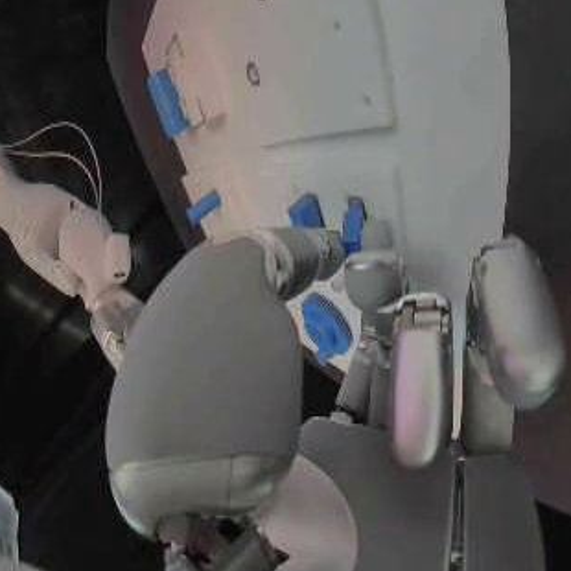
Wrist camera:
Prompt: Work out how far the spot at pixel (319, 135) is from the camera's viewpoint.
Response: about 13.4 cm

Prompt: Which is nearer in depth, the spot at pixel (350, 174) or the spot at pixel (142, 128)?
Response: the spot at pixel (350, 174)

Prompt: Say which is more distant from the camera: the spot at pixel (409, 124) or the spot at pixel (196, 234).
Response: the spot at pixel (196, 234)

Prompt: Depth comparison between the spot at pixel (275, 111) and the spot at pixel (343, 120): which is farther?
Response: the spot at pixel (275, 111)

